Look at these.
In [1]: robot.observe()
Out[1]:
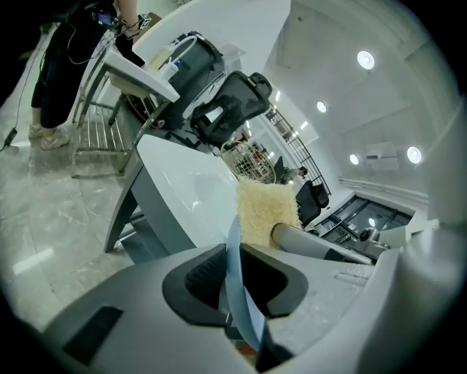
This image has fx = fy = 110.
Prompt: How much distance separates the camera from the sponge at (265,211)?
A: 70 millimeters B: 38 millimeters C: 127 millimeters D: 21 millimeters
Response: C

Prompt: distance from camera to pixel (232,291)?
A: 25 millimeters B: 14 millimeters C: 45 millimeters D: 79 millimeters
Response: D

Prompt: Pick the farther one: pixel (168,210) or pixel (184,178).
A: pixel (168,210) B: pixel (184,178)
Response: B

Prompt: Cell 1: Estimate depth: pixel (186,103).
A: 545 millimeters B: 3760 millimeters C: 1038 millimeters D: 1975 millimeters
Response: C

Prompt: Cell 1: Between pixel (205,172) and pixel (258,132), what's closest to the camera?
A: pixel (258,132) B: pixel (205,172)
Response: B

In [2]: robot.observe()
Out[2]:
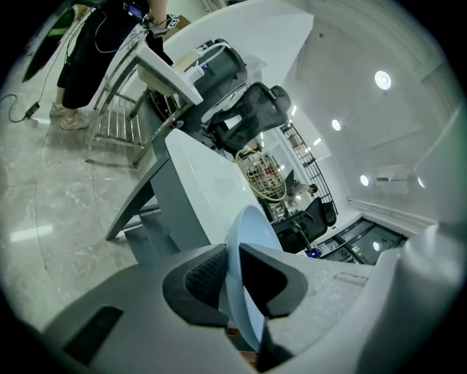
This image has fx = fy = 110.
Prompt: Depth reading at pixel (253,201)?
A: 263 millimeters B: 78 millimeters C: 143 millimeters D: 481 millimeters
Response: D

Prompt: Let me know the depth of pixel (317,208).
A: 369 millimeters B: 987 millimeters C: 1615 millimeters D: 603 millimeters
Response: B

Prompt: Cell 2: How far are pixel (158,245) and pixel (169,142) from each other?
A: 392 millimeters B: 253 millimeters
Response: A

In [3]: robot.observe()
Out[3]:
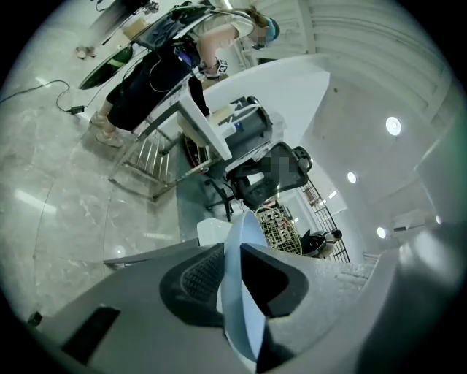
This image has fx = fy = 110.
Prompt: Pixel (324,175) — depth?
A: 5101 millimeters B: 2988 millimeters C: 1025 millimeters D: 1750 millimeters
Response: A

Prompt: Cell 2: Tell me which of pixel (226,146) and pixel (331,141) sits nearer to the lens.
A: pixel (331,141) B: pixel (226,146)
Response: B

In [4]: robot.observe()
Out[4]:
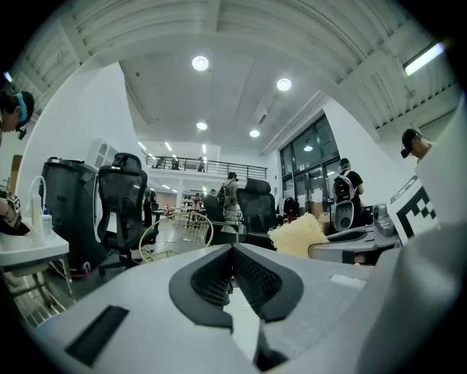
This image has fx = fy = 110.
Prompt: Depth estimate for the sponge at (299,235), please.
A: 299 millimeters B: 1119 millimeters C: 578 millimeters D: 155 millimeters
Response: D

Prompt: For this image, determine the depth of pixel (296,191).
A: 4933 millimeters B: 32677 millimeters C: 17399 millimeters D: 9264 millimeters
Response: A

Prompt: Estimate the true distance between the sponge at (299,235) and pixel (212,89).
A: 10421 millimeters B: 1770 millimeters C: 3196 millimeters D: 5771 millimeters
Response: D

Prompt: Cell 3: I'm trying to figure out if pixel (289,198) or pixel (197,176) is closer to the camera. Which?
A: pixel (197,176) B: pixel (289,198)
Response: A

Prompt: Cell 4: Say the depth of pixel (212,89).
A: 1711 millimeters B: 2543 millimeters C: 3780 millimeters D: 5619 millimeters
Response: C

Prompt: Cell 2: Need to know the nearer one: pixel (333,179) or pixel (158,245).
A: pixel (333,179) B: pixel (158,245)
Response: B

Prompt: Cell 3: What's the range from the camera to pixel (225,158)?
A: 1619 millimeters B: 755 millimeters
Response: B

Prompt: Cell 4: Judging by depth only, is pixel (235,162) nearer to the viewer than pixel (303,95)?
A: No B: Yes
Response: A

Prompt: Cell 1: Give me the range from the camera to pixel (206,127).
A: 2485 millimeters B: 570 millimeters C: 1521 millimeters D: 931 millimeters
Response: D

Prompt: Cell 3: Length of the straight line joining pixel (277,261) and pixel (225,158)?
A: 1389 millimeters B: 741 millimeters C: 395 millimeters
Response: B

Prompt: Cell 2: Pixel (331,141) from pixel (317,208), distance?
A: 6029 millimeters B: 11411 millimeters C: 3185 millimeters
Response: A

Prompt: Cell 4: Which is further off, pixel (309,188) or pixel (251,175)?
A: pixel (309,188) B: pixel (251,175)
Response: B

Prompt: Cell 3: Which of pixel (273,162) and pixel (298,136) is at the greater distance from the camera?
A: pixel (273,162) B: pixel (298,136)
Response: B

